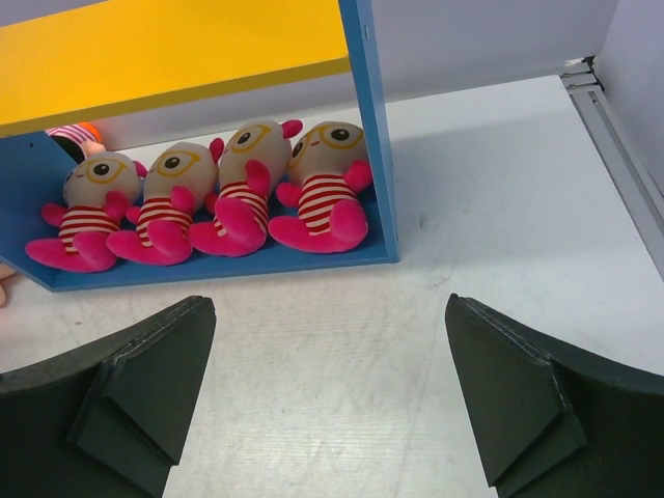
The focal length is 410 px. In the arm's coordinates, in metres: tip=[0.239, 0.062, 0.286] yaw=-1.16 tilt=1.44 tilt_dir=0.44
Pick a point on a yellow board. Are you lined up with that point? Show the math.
Yellow board: at (111, 57)
Spot straight below the gripper: (398, 428)
Gap right in the picture ≈ -0.201 m
Gap up in the picture ≈ 0.269 m
Picture right, in the arm's axes = (cos(yaw), sin(yaw)) = (cos(-1.16), sin(-1.16)) = (0.399, -0.917)
Picture up, in the arm's axes = (-sin(yaw), cos(yaw)) = (0.917, 0.399)
Move = gap right × picture right + gap up × picture up = -0.201 × (0.399, -0.917) + 0.269 × (0.917, 0.399) = (0.166, 0.292) m
Target = tip + move = (0.239, 0.062) + (0.166, 0.292) = (0.405, 0.354) m
Distance to move = √(0.166² + 0.292²) = 0.336 m
Lined up (within 0.02 m)? 0.336 ≥ 0.02, so no
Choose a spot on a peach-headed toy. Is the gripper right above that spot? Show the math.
Peach-headed toy: at (328, 165)
Spot straight below the gripper: (398, 428)
Gap right in the picture ≈ -0.050 m
Gap up in the picture ≈ 0.278 m
Picture right, in the arm's axes = (cos(yaw), sin(yaw)) = (cos(-1.16), sin(-1.16)) = (0.399, -0.917)
Picture up, in the arm's axes = (-sin(yaw), cos(yaw)) = (0.917, 0.399)
Move = gap right × picture right + gap up × picture up = -0.050 × (0.399, -0.917) + 0.278 × (0.917, 0.399) = (0.235, 0.157) m
Target = tip + move = (0.239, 0.062) + (0.235, 0.157) = (0.474, 0.219) m
Distance to move = √(0.235² + 0.157²) = 0.283 m
Lined up (within 0.02 m)? 0.283 ≥ 0.02, so no
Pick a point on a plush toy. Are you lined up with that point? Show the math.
Plush toy: at (254, 158)
Spot straight below the gripper: (398, 428)
Gap right in the picture ≈ -0.141 m
Gap up in the picture ≈ 0.302 m
Picture right, in the arm's axes = (cos(yaw), sin(yaw)) = (cos(-1.16), sin(-1.16)) = (0.399, -0.917)
Picture up, in the arm's axes = (-sin(yaw), cos(yaw)) = (0.917, 0.399)
Move = gap right × picture right + gap up × picture up = -0.141 × (0.399, -0.917) + 0.302 × (0.917, 0.399) = (0.221, 0.250) m
Target = tip + move = (0.239, 0.062) + (0.221, 0.250) = (0.460, 0.312) m
Distance to move = √(0.221² + 0.250²) = 0.334 m
Lined up (within 0.02 m)? 0.334 ≥ 0.02, so no
